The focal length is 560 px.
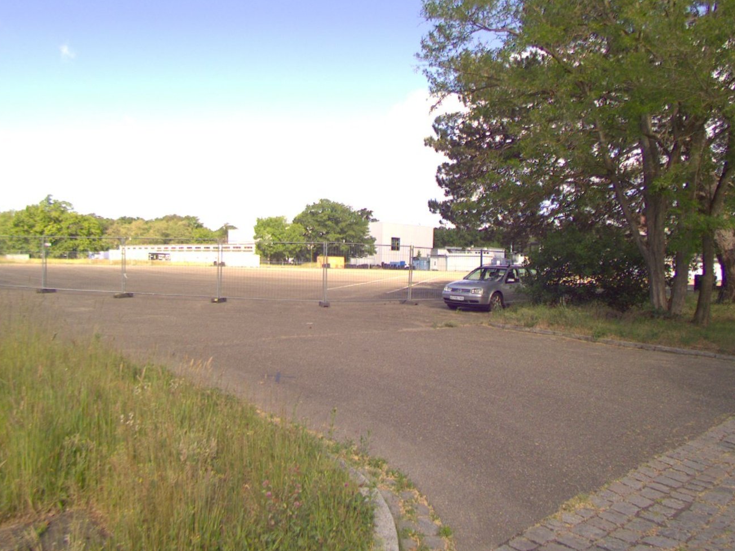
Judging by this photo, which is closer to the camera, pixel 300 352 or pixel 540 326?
pixel 300 352

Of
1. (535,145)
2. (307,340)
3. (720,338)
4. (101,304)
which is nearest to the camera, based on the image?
(307,340)

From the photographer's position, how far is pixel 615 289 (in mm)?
15579

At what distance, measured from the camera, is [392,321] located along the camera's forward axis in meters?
14.1

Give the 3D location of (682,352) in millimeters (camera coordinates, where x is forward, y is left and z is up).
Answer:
(10757, -5760, -1353)

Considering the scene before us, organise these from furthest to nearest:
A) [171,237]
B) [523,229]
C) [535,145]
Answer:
[523,229], [171,237], [535,145]

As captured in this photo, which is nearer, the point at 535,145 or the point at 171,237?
the point at 535,145

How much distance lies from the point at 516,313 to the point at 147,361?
9589 millimetres

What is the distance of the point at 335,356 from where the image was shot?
8.58m

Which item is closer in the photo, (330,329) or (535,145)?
(330,329)

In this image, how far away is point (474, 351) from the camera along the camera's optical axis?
943cm

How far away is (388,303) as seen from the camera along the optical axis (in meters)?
19.3

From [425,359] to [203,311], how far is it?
7.94 m

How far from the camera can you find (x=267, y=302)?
1793 cm

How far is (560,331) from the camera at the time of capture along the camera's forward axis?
1267cm

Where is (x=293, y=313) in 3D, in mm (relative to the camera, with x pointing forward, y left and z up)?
(15030, 2014, -981)

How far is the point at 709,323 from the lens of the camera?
13817 millimetres

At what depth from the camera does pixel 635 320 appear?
13.3 meters

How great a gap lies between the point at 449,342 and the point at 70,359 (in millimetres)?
6595

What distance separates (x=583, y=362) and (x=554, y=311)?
4910mm

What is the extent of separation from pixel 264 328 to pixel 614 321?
794cm

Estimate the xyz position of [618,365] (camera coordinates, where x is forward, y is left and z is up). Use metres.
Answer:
(8.87, -3.81, -1.32)

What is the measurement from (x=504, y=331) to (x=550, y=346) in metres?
2.32
